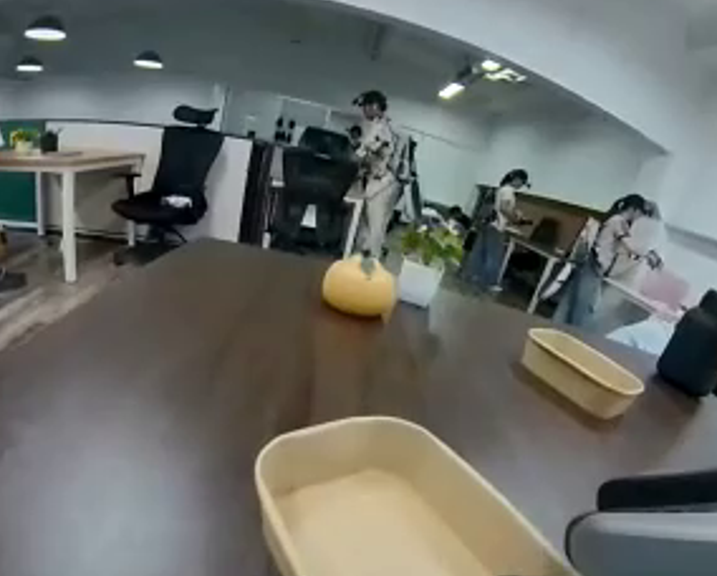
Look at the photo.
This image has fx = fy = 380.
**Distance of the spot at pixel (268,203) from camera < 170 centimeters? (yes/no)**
No.

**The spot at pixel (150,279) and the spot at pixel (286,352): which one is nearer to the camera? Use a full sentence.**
Comparing the spot at pixel (150,279) and the spot at pixel (286,352), the smaller distance from the camera belongs to the spot at pixel (286,352).

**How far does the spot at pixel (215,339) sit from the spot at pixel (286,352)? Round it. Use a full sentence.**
Between the spot at pixel (286,352) and the spot at pixel (215,339), the distance is 7 centimeters.

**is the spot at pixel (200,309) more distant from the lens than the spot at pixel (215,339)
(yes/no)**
Yes.

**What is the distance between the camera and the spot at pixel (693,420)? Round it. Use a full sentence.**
The spot at pixel (693,420) lies at roughly 47 centimeters from the camera.

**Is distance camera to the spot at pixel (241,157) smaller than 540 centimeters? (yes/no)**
Yes.

